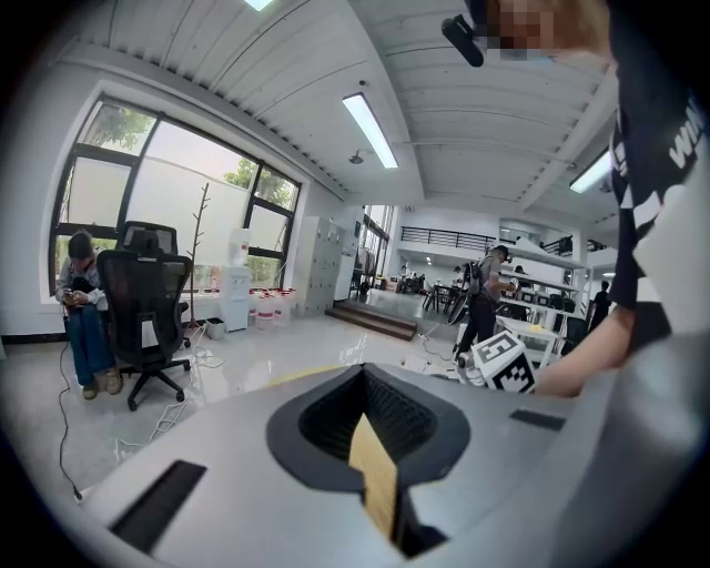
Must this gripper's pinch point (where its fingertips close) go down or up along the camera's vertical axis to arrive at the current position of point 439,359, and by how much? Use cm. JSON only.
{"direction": "down", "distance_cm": 104.9}

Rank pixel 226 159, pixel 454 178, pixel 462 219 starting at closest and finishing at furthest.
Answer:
pixel 226 159 → pixel 454 178 → pixel 462 219

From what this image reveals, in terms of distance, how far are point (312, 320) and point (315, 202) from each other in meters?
2.38

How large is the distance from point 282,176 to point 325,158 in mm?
879

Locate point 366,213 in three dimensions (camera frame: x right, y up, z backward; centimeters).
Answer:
(25.7, 220.5, -506.1)

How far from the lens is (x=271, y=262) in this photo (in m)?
3.01

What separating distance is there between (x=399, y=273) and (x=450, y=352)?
3.49 m

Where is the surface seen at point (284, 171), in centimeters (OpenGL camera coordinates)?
(-135.9, 206.0, -260.0)

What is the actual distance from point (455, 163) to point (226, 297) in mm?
3720

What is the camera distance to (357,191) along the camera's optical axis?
12.399 feet

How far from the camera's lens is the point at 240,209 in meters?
2.21

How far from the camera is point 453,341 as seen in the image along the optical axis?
9.606 feet

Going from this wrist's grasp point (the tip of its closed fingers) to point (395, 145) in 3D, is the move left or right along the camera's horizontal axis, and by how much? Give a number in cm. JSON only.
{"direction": "right", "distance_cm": 52.7}

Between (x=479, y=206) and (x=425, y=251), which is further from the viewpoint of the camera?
(x=425, y=251)

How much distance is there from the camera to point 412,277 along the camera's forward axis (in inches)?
214.17

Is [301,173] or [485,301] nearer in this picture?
[485,301]

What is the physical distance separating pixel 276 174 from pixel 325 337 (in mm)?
2985

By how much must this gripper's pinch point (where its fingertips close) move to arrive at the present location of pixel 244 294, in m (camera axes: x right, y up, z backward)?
(-1.500, -0.096, -1.839)

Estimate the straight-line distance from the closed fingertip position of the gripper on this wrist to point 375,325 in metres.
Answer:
3.08

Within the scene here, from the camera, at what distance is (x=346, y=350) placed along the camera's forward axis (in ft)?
7.00

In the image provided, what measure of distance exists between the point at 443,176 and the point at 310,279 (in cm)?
300.7

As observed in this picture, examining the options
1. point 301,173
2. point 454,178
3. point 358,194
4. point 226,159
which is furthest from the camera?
point 358,194

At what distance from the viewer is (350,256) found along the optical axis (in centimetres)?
394.6

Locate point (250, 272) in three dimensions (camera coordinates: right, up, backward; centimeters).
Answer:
(-140.9, 14.1, -195.8)

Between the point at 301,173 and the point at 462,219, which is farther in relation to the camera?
the point at 462,219

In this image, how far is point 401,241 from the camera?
525.6cm

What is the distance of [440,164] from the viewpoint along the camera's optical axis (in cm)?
218.3
